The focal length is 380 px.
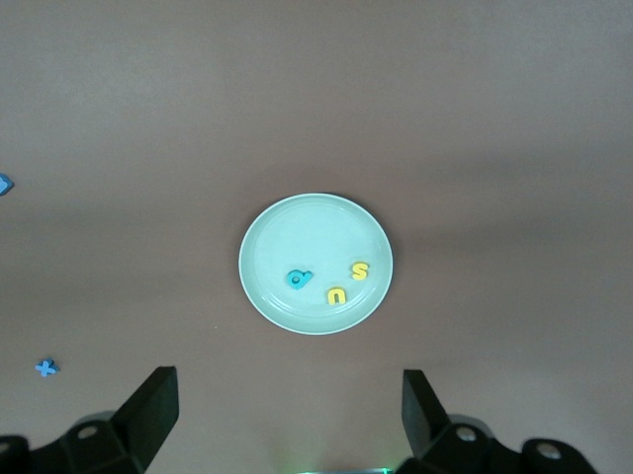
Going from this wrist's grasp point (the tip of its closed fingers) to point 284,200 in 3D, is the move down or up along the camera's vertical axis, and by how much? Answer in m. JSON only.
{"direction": "up", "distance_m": 0.105}

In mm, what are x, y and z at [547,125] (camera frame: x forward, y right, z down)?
(454, 274, -135)

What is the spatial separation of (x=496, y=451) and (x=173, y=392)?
0.111 m

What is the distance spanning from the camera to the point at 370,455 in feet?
2.083

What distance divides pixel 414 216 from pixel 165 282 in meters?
0.351

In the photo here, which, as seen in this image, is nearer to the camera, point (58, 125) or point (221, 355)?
point (58, 125)

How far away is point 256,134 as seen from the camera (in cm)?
46.2

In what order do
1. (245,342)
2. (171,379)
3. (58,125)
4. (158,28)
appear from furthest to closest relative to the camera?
(245,342) → (58,125) → (158,28) → (171,379)

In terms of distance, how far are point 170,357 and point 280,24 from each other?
480mm

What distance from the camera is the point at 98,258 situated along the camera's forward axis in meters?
0.520

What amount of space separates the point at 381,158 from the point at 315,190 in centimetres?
9.1

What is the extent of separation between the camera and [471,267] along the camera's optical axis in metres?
0.517

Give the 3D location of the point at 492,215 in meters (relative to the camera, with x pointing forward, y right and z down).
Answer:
(0.492, 0.224, -0.029)

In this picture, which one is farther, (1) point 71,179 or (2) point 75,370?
(2) point 75,370

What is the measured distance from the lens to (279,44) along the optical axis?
430 millimetres

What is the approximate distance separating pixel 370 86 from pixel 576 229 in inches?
12.86

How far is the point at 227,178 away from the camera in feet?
1.577

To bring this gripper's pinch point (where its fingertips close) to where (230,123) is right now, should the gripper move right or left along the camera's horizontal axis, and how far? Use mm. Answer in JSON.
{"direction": "left", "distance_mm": 95}

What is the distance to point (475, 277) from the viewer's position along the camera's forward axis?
20.54 inches

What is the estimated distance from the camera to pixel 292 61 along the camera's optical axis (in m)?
0.435

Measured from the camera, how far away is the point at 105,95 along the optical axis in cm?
44.9

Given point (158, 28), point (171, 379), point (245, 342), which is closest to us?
point (171, 379)

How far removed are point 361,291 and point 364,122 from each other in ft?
0.725

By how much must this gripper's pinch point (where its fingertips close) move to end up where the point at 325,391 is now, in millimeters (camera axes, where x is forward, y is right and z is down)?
(426, 22, 177)

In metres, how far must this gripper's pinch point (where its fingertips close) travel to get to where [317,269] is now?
0.353

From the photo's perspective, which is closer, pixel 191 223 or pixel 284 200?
pixel 284 200

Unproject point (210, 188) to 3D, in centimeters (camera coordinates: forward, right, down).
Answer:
(48.6, -13.8, -6.4)
